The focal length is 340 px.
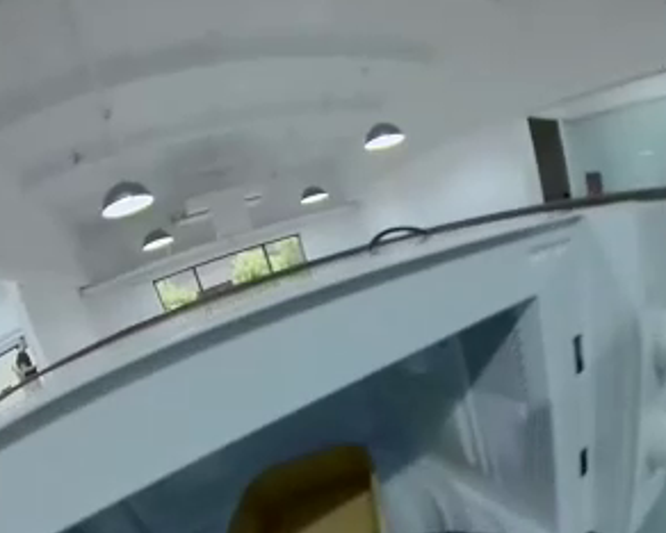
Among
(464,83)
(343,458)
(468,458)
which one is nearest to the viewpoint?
(468,458)

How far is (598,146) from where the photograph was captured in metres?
4.212

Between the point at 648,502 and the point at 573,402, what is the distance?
150mm

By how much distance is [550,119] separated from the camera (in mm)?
4588

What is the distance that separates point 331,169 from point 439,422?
7709mm

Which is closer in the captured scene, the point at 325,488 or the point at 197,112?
the point at 325,488

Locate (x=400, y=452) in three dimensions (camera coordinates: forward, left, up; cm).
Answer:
(31.4, -6.4, -18.9)

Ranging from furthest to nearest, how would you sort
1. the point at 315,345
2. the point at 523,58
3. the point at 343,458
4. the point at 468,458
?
the point at 523,58
the point at 343,458
the point at 468,458
the point at 315,345

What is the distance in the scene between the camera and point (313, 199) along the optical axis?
7.257m

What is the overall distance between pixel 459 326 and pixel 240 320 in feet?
0.250

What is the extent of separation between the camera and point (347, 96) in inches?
218.27

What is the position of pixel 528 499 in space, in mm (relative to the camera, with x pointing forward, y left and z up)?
(171, -129, -156)

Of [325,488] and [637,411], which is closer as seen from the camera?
[637,411]

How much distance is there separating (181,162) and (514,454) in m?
6.502

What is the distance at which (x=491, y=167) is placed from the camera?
496.7cm

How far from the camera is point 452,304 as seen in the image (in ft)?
0.390

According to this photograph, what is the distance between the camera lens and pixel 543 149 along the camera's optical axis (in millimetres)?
4560

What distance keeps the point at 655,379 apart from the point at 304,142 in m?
6.861

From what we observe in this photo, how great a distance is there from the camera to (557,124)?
15.209 feet

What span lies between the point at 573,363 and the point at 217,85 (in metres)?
5.172

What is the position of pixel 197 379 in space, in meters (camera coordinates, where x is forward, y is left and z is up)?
(0.087, 0.036, -0.027)

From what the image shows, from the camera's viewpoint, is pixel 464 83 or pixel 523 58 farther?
pixel 464 83

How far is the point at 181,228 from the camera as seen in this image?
6726 mm
